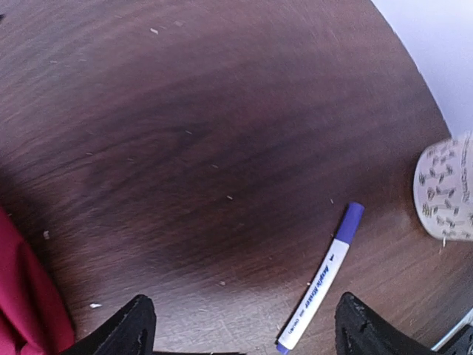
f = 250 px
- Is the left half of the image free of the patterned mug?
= yes
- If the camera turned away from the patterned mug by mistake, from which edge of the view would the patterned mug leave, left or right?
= right
